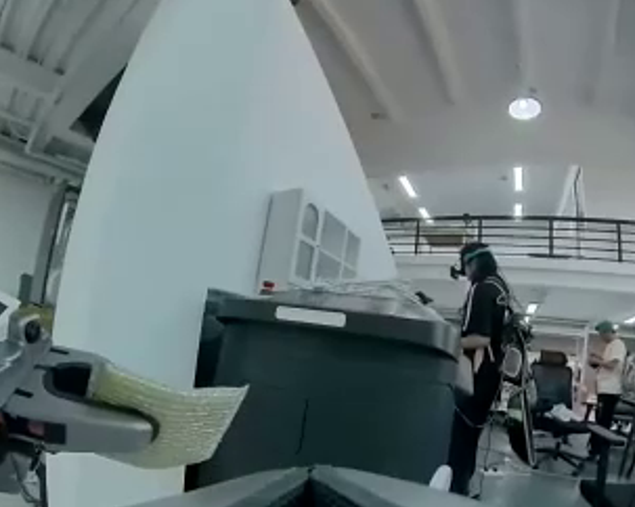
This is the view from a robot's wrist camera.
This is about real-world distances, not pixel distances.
Measure the straight-line distance from the spot at pixel x=409, y=149 to the spot at pixel x=346, y=68.
About 1.8 meters.

Measure the straight-line distance from the spot at pixel x=374, y=86 to the spot at pixel x=271, y=195.
About 4.3 meters.

Measure the straight-line distance from the spot at pixel x=91, y=128 to the spot at pixel x=118, y=204.
About 2.5 meters.

Depth reading at the spot at pixel x=91, y=128?
About 2.3 meters.

